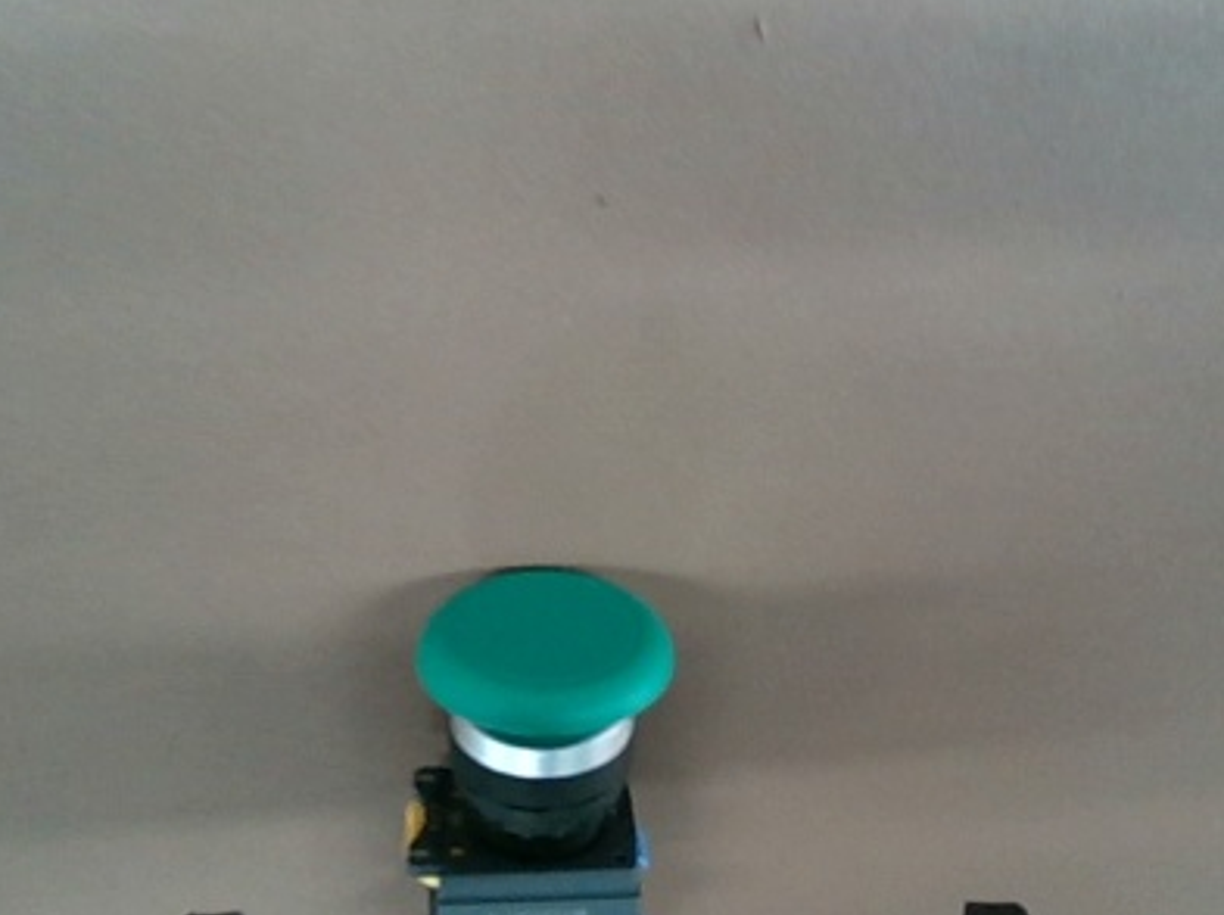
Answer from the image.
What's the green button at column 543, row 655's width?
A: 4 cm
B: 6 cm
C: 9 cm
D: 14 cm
A
